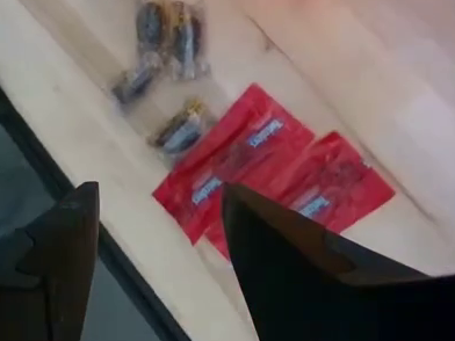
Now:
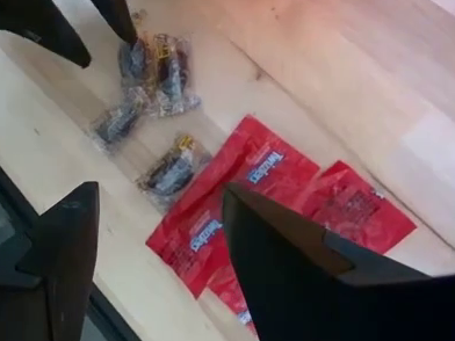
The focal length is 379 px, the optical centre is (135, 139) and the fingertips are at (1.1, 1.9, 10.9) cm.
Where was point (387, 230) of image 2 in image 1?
[370, 196]
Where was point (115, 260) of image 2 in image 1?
[124, 208]
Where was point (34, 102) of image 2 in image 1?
[55, 61]
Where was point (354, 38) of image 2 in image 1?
[362, 16]
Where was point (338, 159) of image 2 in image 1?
[333, 129]
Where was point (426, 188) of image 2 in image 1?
[411, 161]
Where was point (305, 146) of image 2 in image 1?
[304, 116]
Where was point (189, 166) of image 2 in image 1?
[196, 128]
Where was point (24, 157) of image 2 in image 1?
[45, 111]
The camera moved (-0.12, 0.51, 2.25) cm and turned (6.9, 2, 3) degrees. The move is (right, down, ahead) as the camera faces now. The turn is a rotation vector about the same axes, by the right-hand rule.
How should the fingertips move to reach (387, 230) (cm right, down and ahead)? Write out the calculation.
In image 1: (370, 196)
Lens distortion: small
With the camera's turn undone = (370, 196) rotated by (-6.9, -2, -3) degrees = (361, 230)
Shift in x = 361 - 387 = -26 px
Pixels from centre = 361 - 135 = 226 px
Depth = (focal length * move right - pixels from centre * move ahead) / shift = (379 * (-0.12) - 226 * 2.25) / (-26) = (-45.48 - 508.5) / (-26) = -553.98 / (-26) = 21.3 cm
Right of the camera ≈ 14.3 cm
Down from the camera ≈ 5.2 cm
Offset = (right, down, depth) - fingertips = (14.3, 5.2, 21.3) - (1.1, 1.9, 10.9) = (13.2, 3.3, 10.4) cm
Between the fingers? no
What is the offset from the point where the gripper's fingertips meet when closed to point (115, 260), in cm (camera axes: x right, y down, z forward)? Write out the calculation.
In image 1: (124, 208)
Lens distortion: small
With the camera's turn undone = (124, 208) rotated by (-6.9, -2, -3) degrees = (115, 257)
Shift in y = 257 - 260 = -3 px, too small to triangulate
Depth by eye ≈ 26.7 cm
Right of the camera = (x - centre x) * depth / focal length = (115 - 135) * 26.7 / 379 = -1.4 cm
Down from the camera = (y - centre y) * depth / focal length = (260 - 139) * 26.7 / 379 = 8.5 cm
Offset = (right, down, depth) - fingertips = (-1.4, 8.5, 26.7) - (1.1, 1.9, 10.9) = (-2.5, 6.6, 15.8) cm
Between the fingers? no
